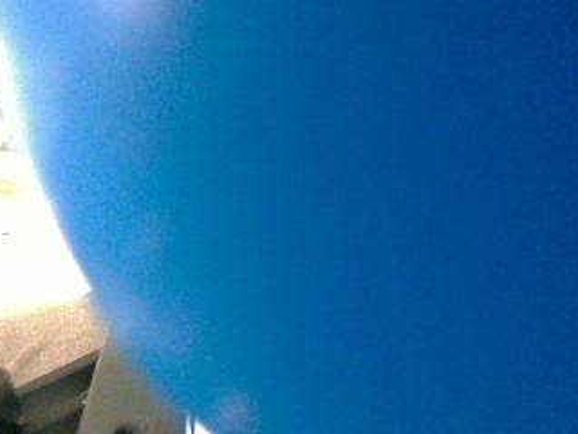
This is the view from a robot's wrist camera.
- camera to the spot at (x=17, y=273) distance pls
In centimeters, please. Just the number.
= 119.8
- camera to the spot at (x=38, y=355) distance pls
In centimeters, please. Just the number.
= 36.4
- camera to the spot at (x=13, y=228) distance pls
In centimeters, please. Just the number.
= 132.8
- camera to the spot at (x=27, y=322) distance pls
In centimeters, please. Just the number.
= 38.2
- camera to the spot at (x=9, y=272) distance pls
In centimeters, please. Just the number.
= 120.6
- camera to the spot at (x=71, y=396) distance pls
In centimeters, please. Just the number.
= 6.8
